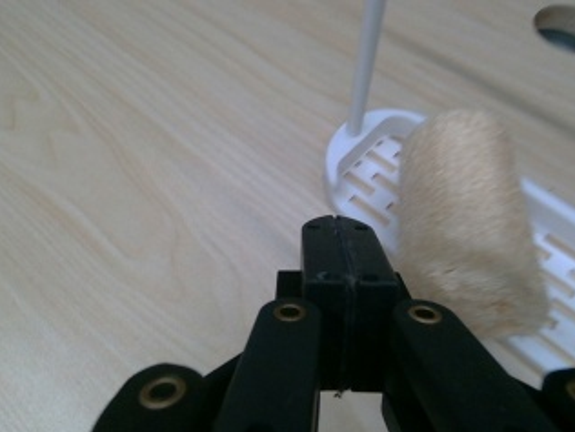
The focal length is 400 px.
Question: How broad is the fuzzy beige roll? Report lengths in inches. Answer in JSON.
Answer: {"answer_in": 1.6}

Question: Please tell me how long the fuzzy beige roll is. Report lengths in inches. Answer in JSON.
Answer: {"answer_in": 3.2}

